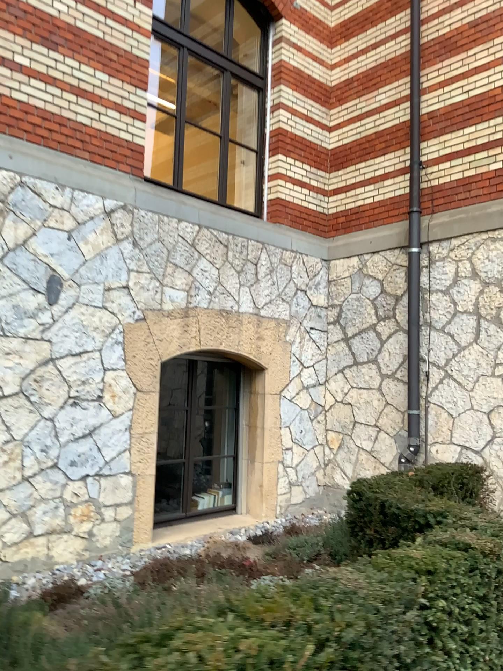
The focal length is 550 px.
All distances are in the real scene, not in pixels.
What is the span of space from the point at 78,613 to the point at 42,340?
1916 millimetres

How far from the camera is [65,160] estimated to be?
14.3 feet

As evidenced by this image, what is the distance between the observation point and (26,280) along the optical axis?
405cm

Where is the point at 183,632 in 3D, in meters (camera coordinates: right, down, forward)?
(-0.16, 0.73, 1.34)

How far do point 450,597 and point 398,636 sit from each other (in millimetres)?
337

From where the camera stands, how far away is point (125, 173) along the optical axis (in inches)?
187

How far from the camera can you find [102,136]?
4633 millimetres

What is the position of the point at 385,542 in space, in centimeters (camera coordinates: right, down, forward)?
(74, 118, 305)

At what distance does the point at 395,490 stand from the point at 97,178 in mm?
3284

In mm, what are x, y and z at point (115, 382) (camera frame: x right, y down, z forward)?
(-1098, 442, 4508)

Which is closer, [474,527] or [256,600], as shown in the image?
[256,600]

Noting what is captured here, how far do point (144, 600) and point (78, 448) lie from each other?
1776 mm

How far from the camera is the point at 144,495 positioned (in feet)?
15.1

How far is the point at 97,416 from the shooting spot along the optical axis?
4375 millimetres

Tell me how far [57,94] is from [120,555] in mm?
3648

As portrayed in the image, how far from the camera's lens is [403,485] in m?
3.27

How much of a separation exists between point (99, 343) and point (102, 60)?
2.41 metres

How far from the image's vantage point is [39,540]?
4.00m

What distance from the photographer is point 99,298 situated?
4441mm
